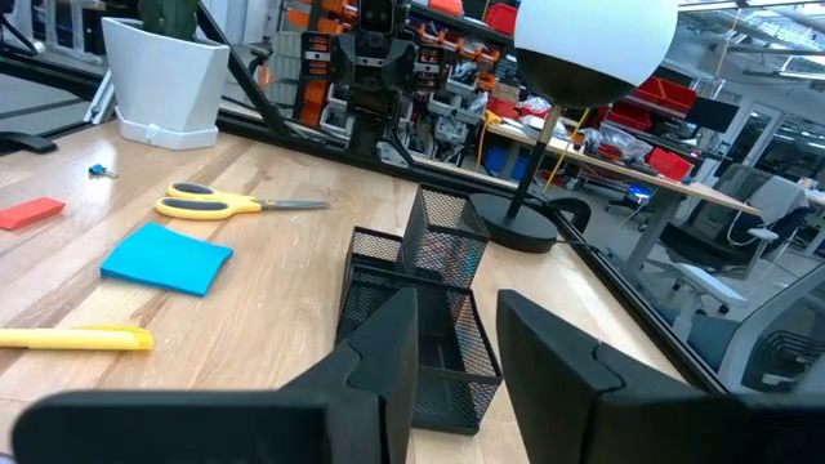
**Distance the end effector must still advance to come level with the organizer at [445, 236]? Answer in a sentence.**
Moving straight along its axis, the tool tip reaches the level of the organizer at [445, 236] after 21.1 centimetres.

